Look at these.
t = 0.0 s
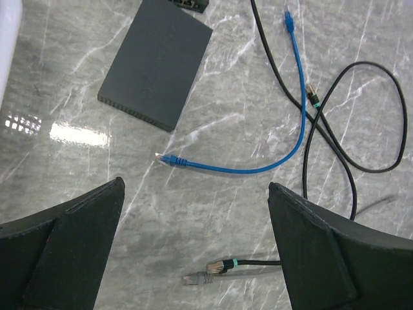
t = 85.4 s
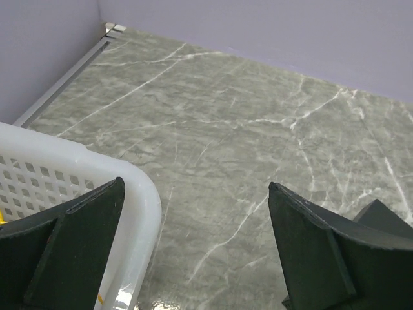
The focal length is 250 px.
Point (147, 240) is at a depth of 13 cm.
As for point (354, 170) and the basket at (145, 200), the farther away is point (354, 170).
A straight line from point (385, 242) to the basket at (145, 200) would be 11 cm long.
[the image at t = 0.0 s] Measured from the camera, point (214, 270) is 35 cm away.
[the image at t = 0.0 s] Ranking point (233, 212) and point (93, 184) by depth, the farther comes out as point (233, 212).
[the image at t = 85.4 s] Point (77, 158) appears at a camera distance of 16 cm.
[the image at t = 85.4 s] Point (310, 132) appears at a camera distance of 37 cm.
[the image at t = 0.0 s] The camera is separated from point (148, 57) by 32 cm.
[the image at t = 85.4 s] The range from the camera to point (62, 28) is 38 cm.
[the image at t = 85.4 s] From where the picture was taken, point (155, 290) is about 21 cm away.
